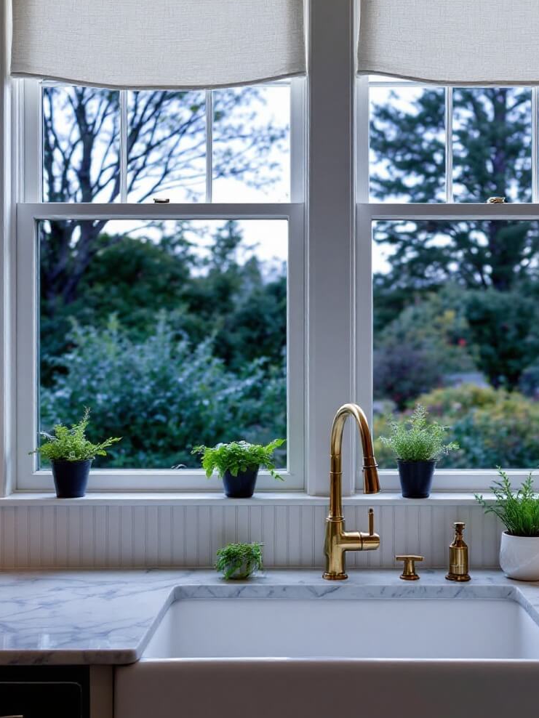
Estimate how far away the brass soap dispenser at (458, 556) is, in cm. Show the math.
Endpoints: (458, 522), (458, 582)
Physical size ≈ 15.1 cm
Apparent size = 582 - 522 = 60 px
Focal length ≈ 820 px
Depth = focal length * physical size / apparent size = 820 * 15.1 / 60 = 206.4 cm
